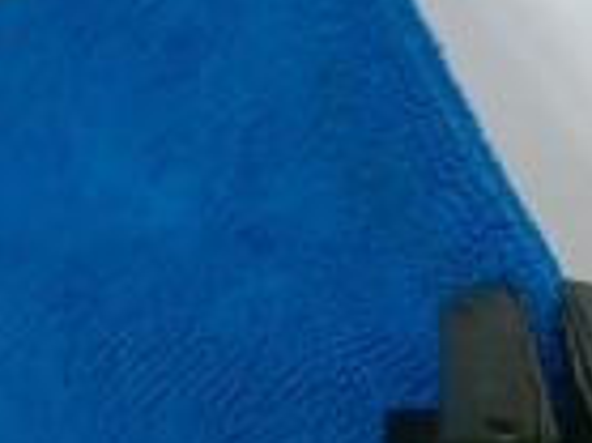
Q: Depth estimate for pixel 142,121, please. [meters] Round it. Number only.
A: 0.19
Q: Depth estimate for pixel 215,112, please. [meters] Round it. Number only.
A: 0.18
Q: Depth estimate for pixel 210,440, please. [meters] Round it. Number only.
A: 0.14
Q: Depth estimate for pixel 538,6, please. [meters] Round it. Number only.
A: 0.19
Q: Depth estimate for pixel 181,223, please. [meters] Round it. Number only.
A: 0.17
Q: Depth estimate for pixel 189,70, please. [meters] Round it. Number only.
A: 0.19
